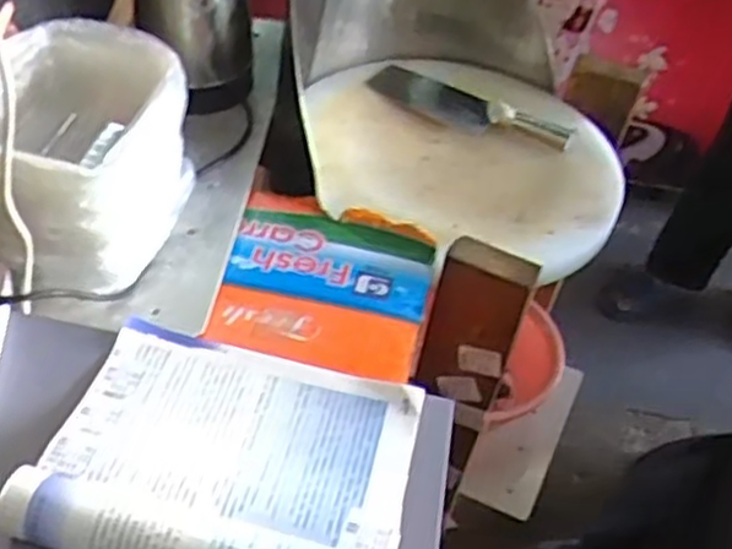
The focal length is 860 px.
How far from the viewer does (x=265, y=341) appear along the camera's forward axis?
2.987 ft

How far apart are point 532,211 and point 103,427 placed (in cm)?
70.0

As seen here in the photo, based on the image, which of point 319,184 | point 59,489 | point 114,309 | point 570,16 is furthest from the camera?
point 570,16

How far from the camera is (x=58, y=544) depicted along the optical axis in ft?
2.099

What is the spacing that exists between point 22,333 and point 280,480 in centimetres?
28.5

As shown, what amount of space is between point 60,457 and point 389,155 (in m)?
0.681

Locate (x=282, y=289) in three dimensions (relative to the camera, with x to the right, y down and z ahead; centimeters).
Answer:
(-9.3, 1.7, 96.0)

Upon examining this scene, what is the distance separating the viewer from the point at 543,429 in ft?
5.180

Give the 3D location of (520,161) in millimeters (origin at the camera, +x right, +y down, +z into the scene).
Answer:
(228, -168, 1290)

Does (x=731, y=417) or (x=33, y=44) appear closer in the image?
(x=33, y=44)

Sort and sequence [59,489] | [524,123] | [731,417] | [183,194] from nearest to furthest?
[59,489]
[183,194]
[524,123]
[731,417]

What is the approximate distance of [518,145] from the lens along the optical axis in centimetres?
132.6

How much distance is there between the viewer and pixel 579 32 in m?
2.593

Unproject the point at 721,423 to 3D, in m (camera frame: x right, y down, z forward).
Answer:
(0.882, 0.370, 2.191)

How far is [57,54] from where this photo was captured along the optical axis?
925 millimetres

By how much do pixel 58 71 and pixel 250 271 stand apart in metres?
0.305

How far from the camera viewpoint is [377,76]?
1.427m

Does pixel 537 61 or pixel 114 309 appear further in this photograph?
pixel 537 61

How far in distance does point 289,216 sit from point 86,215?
310 mm

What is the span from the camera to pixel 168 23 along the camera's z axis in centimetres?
109.6

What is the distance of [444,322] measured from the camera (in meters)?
1.039

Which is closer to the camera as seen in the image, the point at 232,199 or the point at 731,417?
the point at 232,199

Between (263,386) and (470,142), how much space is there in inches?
25.30
